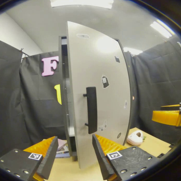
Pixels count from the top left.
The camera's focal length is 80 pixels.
Query: How far back from the lens is the spot at 105,152? A rough figure will do.
Result: The camera is 74 mm from the spot at 105,152.
Query: How far off is the spot at 41,91 from whoever took this picture? A rough figure will do.
Result: Roughly 524 mm from the viewpoint.
Query: Checking: how far is the spot at 40,91 from my camera right now? A rough figure will do.
Result: I'd estimate 522 mm.
